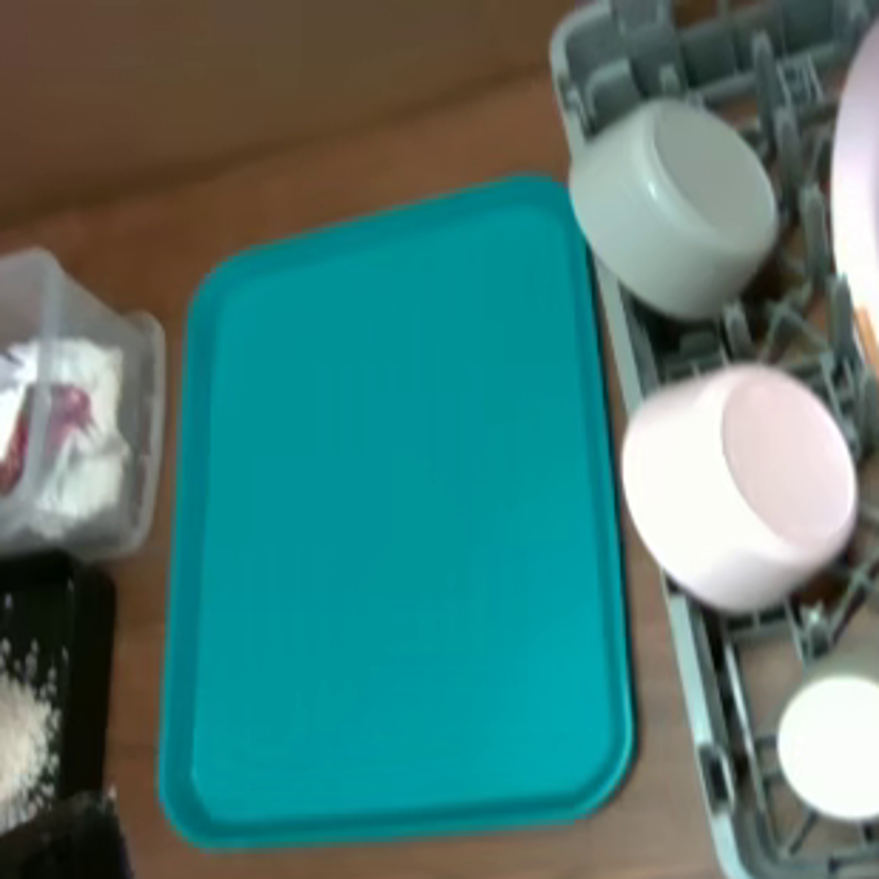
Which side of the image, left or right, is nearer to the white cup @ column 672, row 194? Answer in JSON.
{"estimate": "right"}
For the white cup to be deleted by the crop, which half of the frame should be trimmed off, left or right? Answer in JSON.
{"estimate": "right"}
